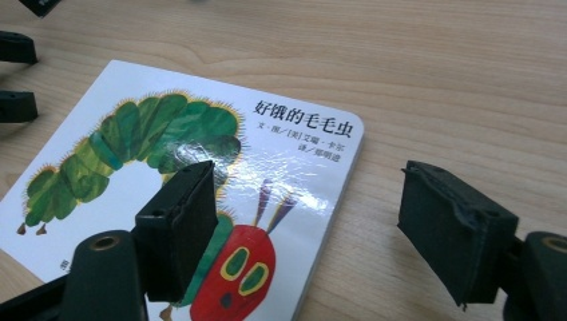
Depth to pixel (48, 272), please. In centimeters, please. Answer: ~14.1 cm
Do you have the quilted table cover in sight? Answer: nope
